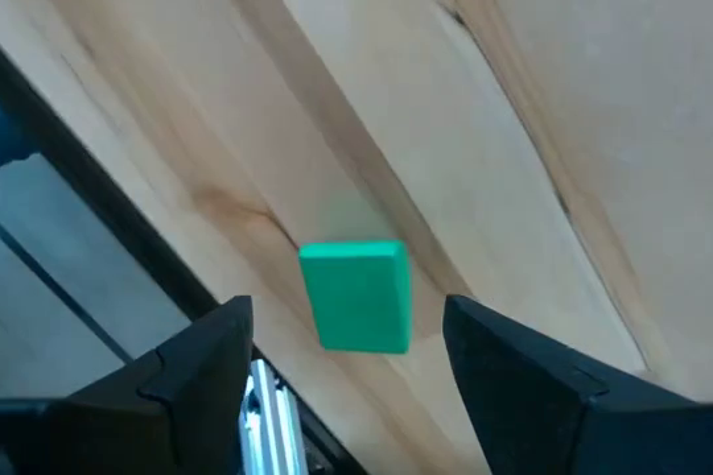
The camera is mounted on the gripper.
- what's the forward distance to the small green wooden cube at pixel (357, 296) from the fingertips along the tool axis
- 1.5 in
